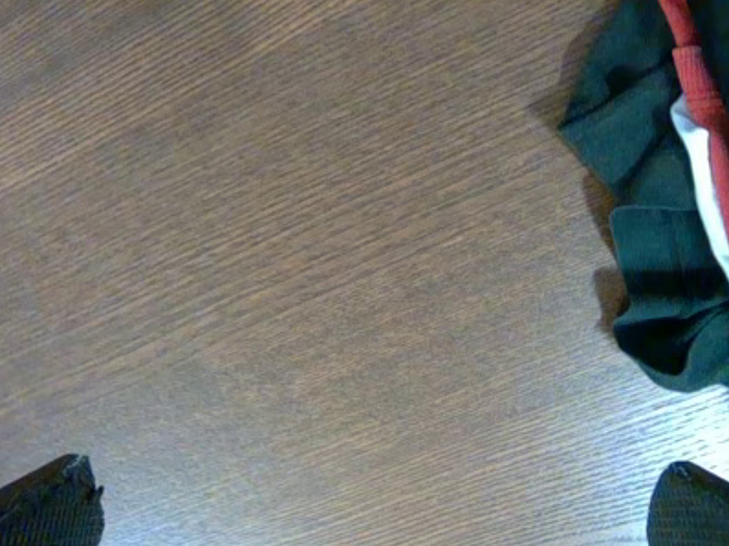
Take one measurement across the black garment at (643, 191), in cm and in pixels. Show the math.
True size: about 14.5 cm
Edge pixels: (603, 33), (694, 388)
Size in the image = sqrt((694 - 603)^2 + (388 - 33)^2) = 366 px
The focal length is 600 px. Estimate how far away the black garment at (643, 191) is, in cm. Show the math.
Depth = focal length * true size / size in the image = 600 * 14.5 / 366 = 23.8 cm
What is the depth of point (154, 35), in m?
0.259
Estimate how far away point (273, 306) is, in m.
0.271
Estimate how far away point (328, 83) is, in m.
0.253
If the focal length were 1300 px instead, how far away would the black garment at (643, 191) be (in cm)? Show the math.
Depth = focal length * true size / size in the image = 1300 * 14.5 / 366 = 51.5 cm
